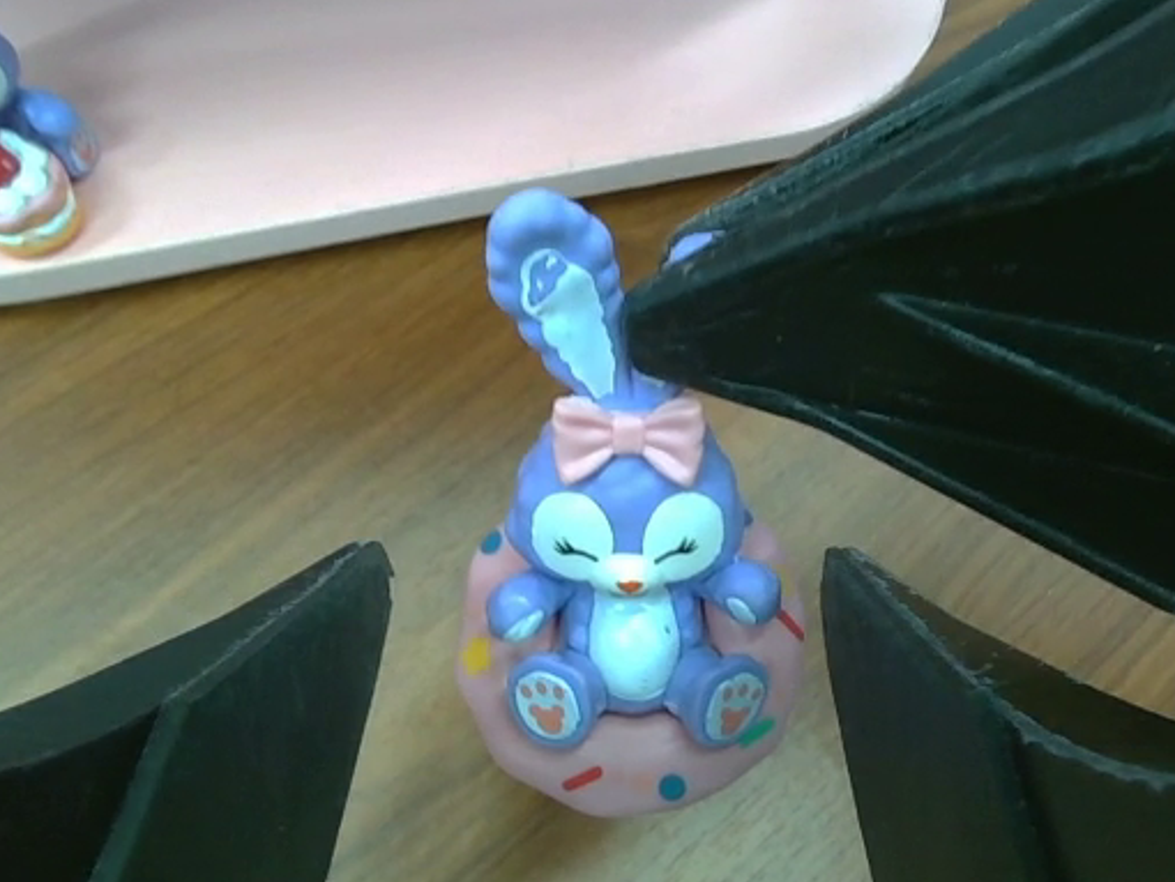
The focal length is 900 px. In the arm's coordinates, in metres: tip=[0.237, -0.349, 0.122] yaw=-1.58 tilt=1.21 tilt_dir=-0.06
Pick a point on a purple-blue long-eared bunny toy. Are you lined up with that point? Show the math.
Purple-blue long-eared bunny toy: at (630, 519)
Spot straight below the gripper: (603, 572)
Error right in the picture ≈ 0.002 m
Error up in the picture ≈ 0.003 m
Picture right, in the arm's axes = (cos(yaw), sin(yaw)) = (cos(-1.58), sin(-1.58)) = (-0.009, -1.000)
Picture up, in the arm's axes = (-sin(yaw), cos(yaw)) = (1.000, -0.009)
Move = error right × picture right + error up × picture up = 0.002 × (-0.009, -1.000) + 0.003 × (1.000, -0.009) = (0.003, -0.002) m
Target = tip + move = (0.237, -0.349) + (0.003, -0.002) = (0.240, -0.351) m
Distance to move = √(0.003² + (-0.002)²) = 0.004 m
Lined up (within 0.02 m)? 0.004 < 0.02, so yes
